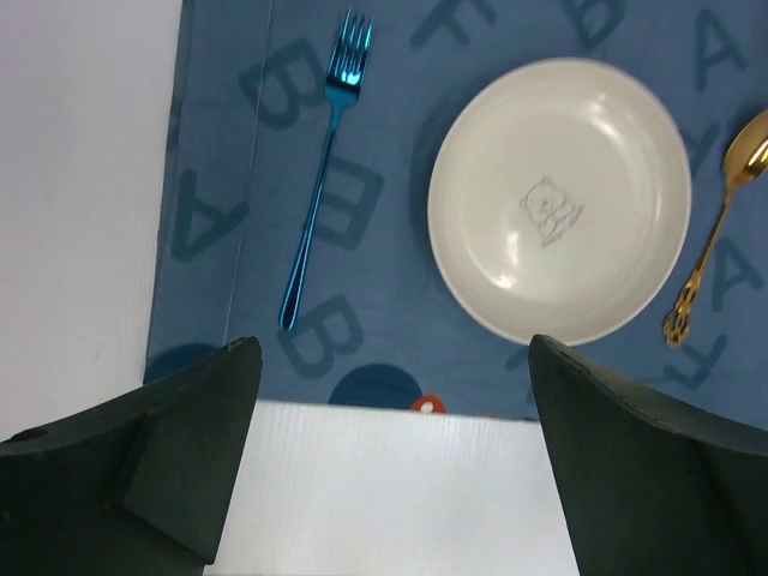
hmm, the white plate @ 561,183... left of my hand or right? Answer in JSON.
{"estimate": "right"}

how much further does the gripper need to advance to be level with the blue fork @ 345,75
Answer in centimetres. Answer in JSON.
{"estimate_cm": 23.1}

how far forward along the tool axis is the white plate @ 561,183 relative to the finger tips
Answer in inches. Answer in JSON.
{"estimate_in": 8.0}

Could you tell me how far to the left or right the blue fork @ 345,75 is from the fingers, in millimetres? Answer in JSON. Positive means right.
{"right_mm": -34}

